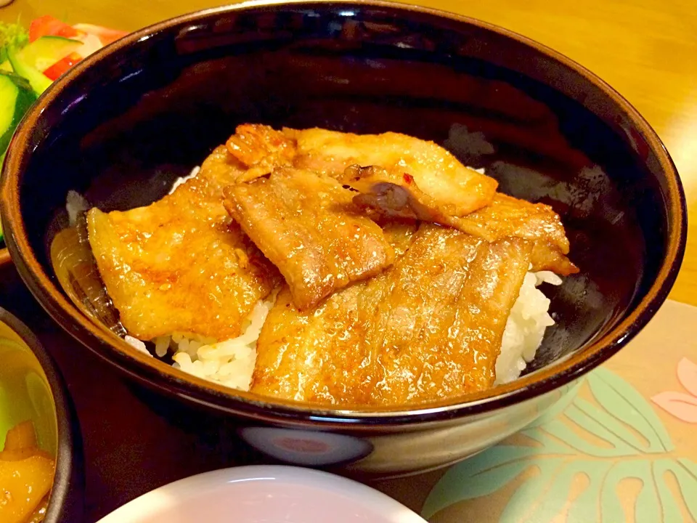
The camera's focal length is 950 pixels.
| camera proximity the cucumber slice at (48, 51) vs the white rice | the white rice |
